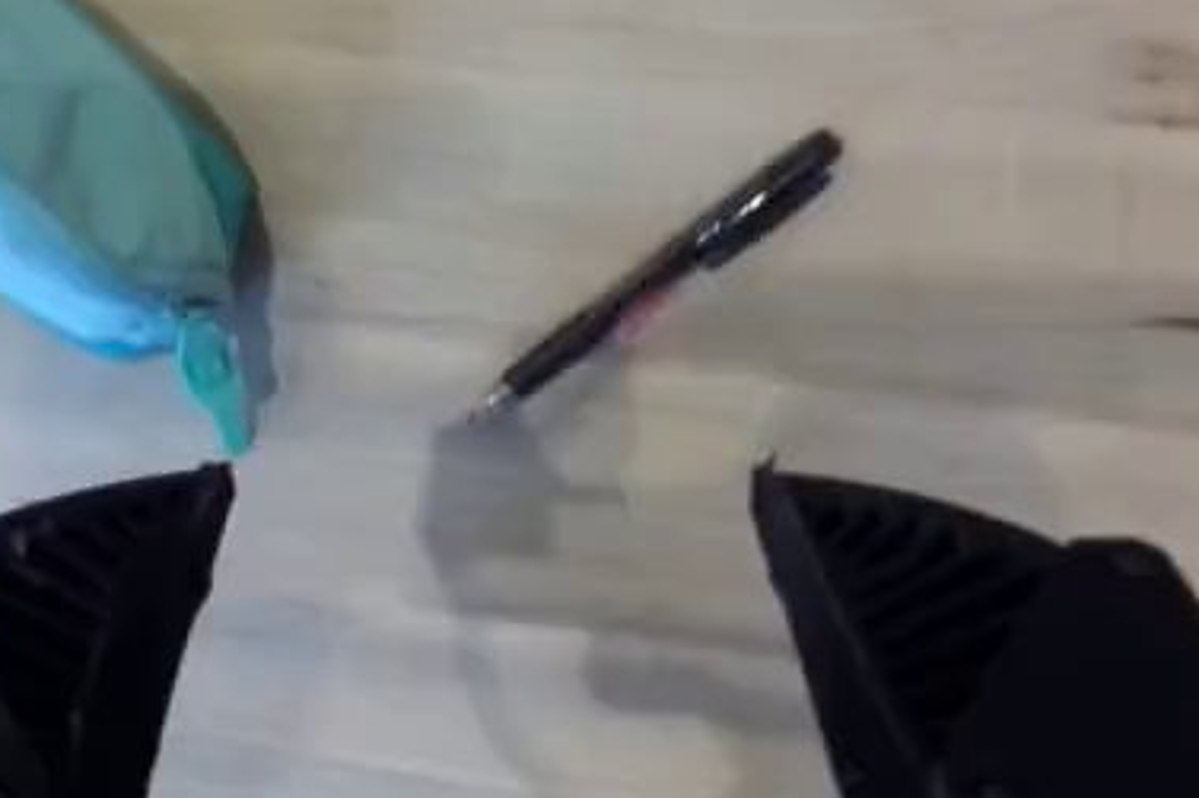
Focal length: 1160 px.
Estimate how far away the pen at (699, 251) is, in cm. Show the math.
Physical size ≈ 13.8 cm
Edges: (488, 415), (840, 142)
Size in the image = sqrt((840 - 488)^2 + (415 - 142)^2) = 445 px
Distance from the camera = focal length * physical size / size in the image = 1160 * 13.8 / 445 = 36.0 cm
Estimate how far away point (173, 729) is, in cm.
39.9
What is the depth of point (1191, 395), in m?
0.35
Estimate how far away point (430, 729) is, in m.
0.39
